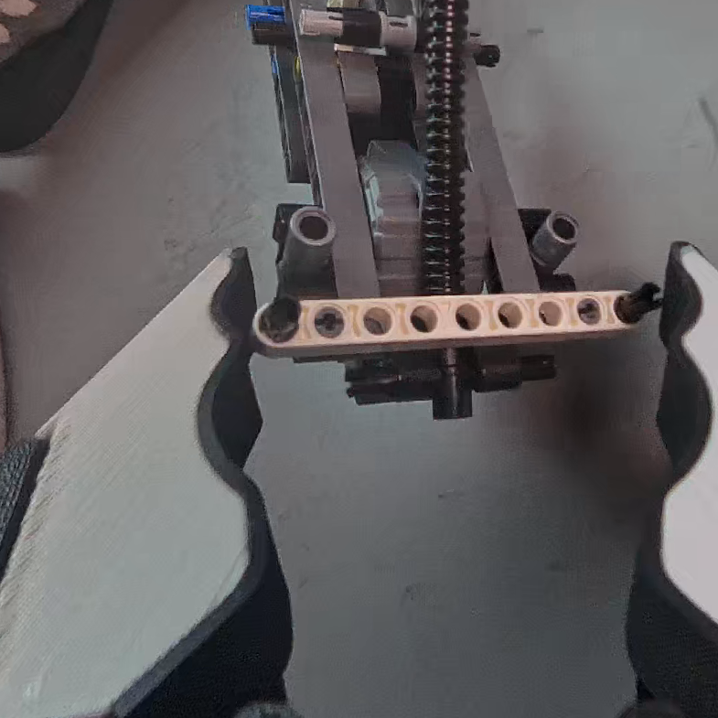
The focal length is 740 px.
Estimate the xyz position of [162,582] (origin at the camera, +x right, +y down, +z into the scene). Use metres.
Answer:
(-0.018, 0.021, 0.076)

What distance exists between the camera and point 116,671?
0.07 metres

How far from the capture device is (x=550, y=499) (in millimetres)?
168

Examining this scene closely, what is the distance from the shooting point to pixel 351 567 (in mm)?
203

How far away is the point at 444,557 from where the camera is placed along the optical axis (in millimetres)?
184

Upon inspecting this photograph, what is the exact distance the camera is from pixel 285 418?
23.3cm

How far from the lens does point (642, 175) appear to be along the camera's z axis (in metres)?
0.17

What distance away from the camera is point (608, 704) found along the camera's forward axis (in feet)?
0.49

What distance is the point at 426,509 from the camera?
0.627 ft

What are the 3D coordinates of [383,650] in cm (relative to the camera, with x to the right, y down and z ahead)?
(0.9, 7.3, 19.0)

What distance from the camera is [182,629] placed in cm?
7.1
